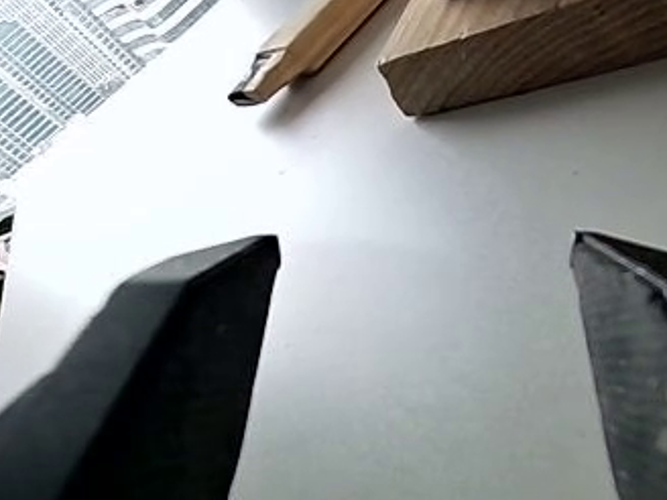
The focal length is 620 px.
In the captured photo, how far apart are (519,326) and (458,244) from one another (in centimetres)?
3.5

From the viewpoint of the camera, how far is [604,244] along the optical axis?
8.8 cm

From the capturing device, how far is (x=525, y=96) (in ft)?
0.61

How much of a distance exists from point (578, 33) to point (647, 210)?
5.9 centimetres

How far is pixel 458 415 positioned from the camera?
0.13 metres

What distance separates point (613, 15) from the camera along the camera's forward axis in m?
0.15

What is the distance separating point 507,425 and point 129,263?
0.22m

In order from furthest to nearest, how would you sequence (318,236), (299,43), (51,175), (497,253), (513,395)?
(51,175), (299,43), (318,236), (497,253), (513,395)

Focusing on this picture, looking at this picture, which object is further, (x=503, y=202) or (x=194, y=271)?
(x=503, y=202)

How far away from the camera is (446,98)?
8.03 inches

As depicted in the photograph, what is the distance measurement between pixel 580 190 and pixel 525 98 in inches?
2.00

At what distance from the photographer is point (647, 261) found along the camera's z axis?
0.08 metres

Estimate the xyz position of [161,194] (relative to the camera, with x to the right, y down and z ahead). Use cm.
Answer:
(-8.6, -2.9, 33.1)

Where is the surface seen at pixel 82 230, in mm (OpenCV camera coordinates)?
(-137, -12, 368)

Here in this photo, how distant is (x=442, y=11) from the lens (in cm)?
20.0

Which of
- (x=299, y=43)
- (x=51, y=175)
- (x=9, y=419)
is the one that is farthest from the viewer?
(x=51, y=175)

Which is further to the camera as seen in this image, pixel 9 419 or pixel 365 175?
pixel 365 175

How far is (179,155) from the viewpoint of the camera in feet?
1.16

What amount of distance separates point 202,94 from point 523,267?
309 mm

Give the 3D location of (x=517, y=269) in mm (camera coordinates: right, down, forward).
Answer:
(44, 5, 144)

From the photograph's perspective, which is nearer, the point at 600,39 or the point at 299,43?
the point at 600,39

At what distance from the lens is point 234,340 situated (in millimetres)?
89
